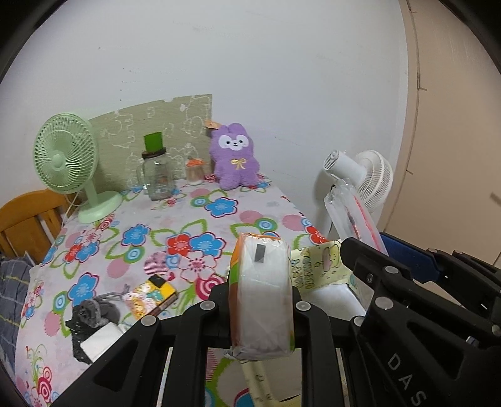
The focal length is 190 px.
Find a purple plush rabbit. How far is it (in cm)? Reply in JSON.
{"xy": [232, 149], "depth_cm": 53.4}
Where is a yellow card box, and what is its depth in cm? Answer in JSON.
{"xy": [155, 294], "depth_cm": 23.3}
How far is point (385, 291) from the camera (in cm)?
6.0
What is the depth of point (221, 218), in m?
0.43
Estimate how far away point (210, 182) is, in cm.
60.1
